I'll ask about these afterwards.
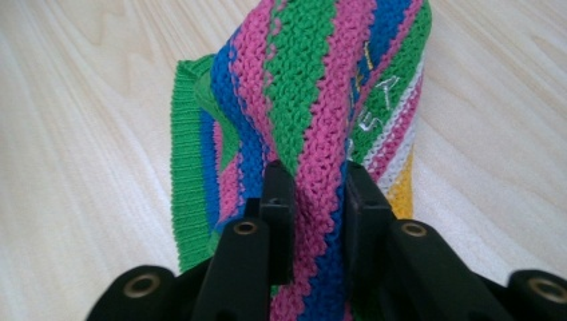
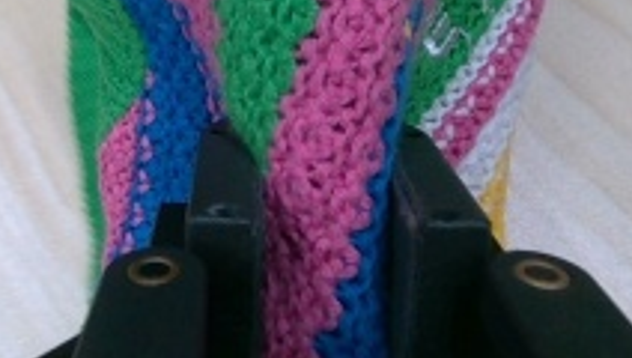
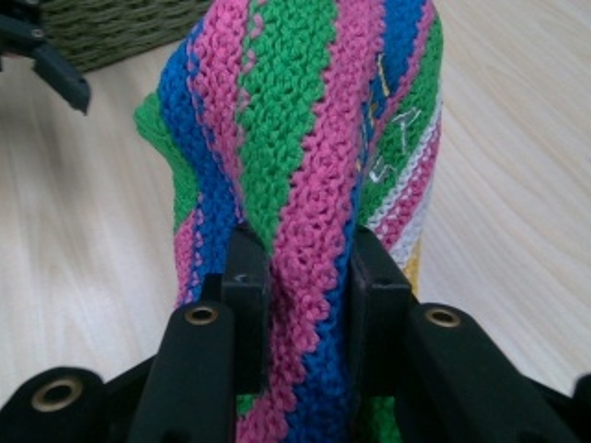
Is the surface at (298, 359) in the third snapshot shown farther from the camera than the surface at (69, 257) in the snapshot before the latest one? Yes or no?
no
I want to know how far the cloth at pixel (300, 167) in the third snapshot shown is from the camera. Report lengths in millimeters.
86 mm
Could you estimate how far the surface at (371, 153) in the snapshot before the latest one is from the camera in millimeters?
84 mm
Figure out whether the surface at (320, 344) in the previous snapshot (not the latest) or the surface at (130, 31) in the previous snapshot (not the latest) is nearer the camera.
the surface at (320, 344) in the previous snapshot (not the latest)
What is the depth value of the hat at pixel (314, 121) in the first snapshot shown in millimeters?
88 mm
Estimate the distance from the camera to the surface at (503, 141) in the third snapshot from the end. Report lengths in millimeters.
131 mm
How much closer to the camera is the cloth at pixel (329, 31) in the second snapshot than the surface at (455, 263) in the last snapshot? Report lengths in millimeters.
172 mm
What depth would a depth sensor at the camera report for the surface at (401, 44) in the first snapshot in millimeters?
108 mm
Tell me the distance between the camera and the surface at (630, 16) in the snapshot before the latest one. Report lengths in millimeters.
177 mm
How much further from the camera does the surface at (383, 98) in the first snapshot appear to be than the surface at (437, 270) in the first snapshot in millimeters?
57 mm
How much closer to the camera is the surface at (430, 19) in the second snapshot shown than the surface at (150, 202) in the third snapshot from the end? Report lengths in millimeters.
46 mm
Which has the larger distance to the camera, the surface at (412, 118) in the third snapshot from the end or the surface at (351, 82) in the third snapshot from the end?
the surface at (412, 118) in the third snapshot from the end
